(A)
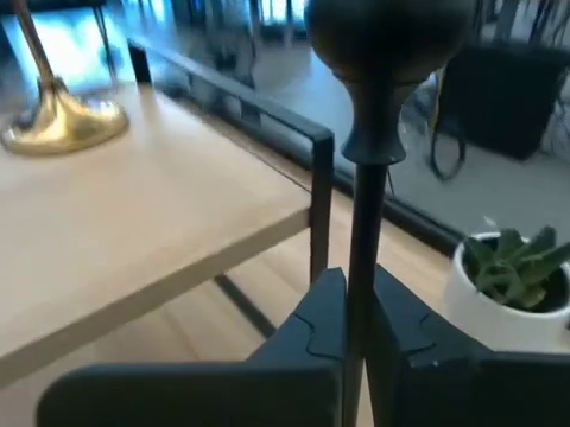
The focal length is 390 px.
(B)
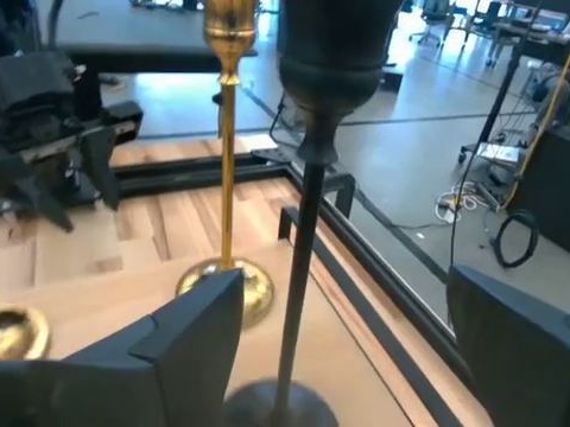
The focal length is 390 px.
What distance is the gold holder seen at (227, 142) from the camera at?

About 0.204 metres.

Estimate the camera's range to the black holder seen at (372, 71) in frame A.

About 0.065 metres.

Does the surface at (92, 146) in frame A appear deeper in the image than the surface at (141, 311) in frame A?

Yes.

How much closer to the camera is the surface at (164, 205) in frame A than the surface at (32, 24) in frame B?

0.202 metres.

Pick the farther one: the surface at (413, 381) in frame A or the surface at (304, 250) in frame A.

The surface at (304, 250) in frame A.

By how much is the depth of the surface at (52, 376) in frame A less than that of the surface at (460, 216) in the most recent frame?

1.935 metres.

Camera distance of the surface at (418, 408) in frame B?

About 0.372 metres.

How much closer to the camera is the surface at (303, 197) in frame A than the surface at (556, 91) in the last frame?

1.539 metres.

